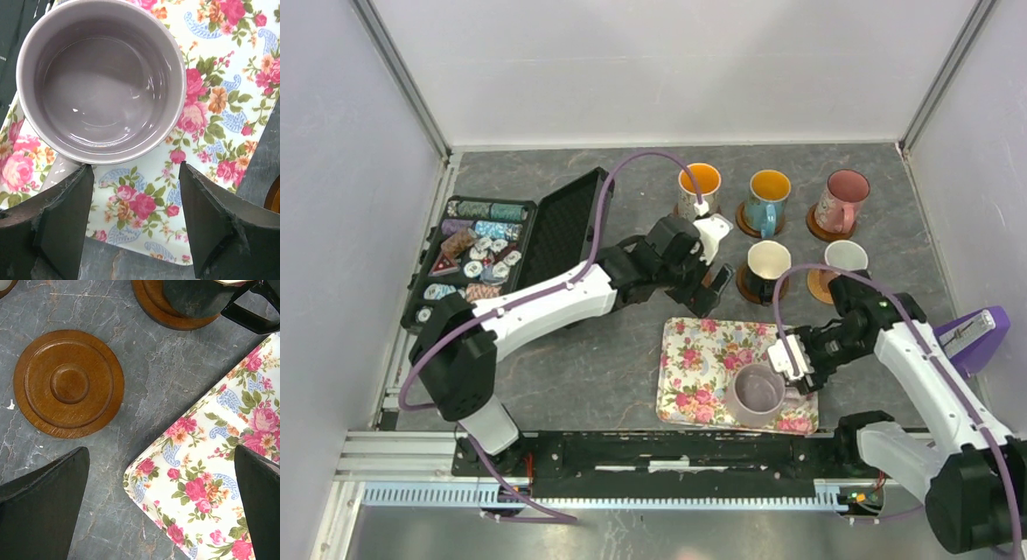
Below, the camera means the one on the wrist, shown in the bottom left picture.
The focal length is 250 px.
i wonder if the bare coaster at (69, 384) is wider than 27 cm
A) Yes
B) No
B)
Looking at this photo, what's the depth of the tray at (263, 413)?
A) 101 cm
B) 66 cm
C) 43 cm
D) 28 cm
D)
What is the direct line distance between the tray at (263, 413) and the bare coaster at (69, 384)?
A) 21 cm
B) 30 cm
A)
